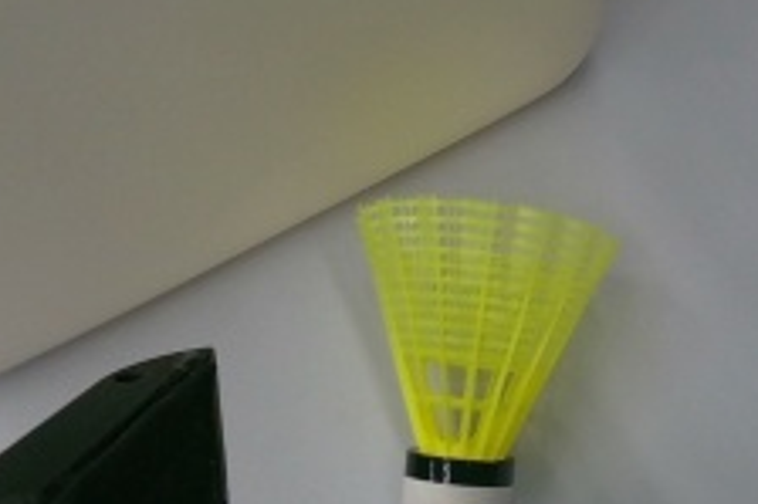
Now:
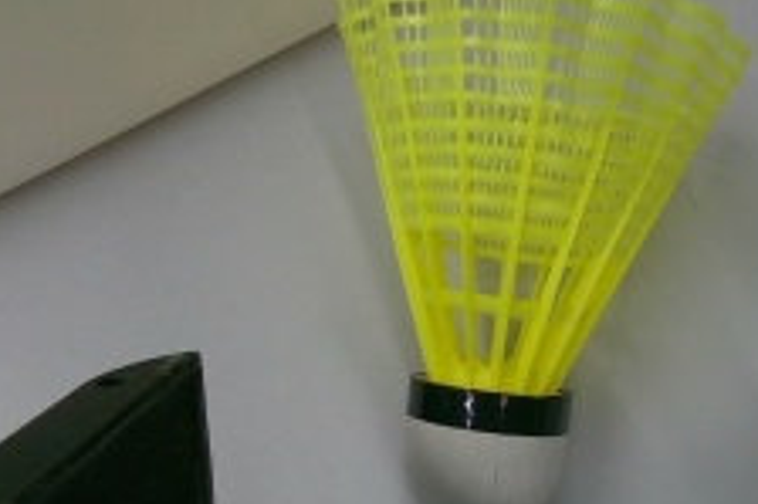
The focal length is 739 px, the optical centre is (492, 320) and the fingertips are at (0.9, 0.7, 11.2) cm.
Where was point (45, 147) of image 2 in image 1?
[141, 293]
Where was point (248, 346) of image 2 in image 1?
[284, 432]
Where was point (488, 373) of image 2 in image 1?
[459, 446]
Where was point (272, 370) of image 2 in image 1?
[302, 449]
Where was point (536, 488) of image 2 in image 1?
out of view
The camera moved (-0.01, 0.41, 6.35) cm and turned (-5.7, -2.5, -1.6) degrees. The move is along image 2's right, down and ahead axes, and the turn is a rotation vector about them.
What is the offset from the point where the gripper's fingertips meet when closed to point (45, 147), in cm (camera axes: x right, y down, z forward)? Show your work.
Match in image 1: (141, 293)
Lens distortion: small
Corrected for the turn = (141, 293) rotated by (5.7, 2.5, 1.6) degrees = (179, 211)
Parallax in x = 179 - 45 = 134 px
Pixels from centre = 179 - 492 = -313 px
Depth = (focal length * move right - pixels from centre * move ahead) / parallax = (739 * (-0.01) - (-313) * 6.35) / 134 = (-7.39 - (-1987.55)) / 134 = 1980.16 / 134 = 14.8 cm
Right of the camera ≈ -9.1 cm
Down from the camera ≈ -3.5 cm
From the fingertips = (right, down, depth) - fingertips = (-9.1, -3.5, 14.8) - (0.9, 0.7, 11.2) = (-10.0, -4.2, 3.6) cm
Between the fingers? no
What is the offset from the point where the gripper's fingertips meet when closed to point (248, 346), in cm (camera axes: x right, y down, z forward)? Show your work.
Match in image 1: (284, 432)
Lens distortion: small
Corrected for the turn = (284, 432) rotated by (5.7, 2.5, 1.6) degrees = (318, 352)
Parallax in x = 318 - 248 = 70 px
Pixels from centre = 318 - 492 = -174 px
Depth = (focal length * move right - pixels from centre * move ahead) / parallax = (739 * (-0.01) - (-174) * 6.35) / 70 = (-7.39 - (-1104.9)) / 70 = 1097.51 / 70 = 15.7 cm
Right of the camera = (x - centre x) * depth / focal length = (248 - 492) * 15.7 / 739 = -5.2 cm
Down from the camera = (y - centre y) * depth / focal length = (346 - 320) * 15.7 / 739 = 0.6 cm
From the fingertips = (right, down, depth) - fingertips = (-5.2, 0.6, 15.7) - (0.9, 0.7, 11.2) = (-6.1, -0.1, 4.5) cm
Between the fingers? no
